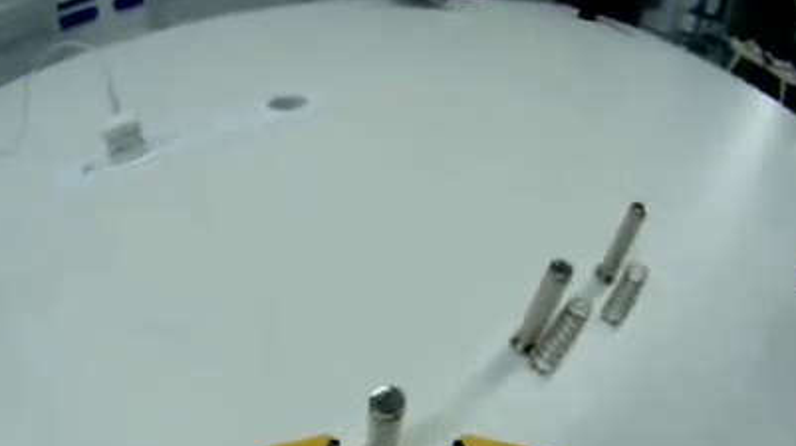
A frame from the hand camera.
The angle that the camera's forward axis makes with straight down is 51°.
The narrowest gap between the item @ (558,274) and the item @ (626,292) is 5.2 centimetres.
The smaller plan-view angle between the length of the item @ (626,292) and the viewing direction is 39°.
